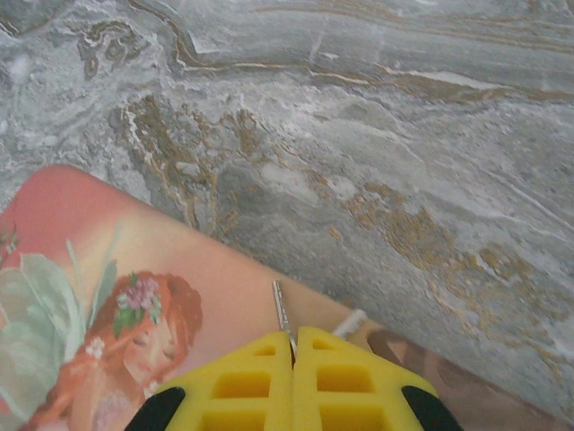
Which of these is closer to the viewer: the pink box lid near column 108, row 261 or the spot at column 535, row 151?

the pink box lid near column 108, row 261

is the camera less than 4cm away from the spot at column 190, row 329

no

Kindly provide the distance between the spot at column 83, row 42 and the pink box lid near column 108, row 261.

22.1cm

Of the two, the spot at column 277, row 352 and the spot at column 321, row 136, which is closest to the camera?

the spot at column 277, row 352

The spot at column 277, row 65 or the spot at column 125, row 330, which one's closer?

the spot at column 125, row 330

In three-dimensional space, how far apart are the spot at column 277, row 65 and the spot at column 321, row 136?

5.9cm

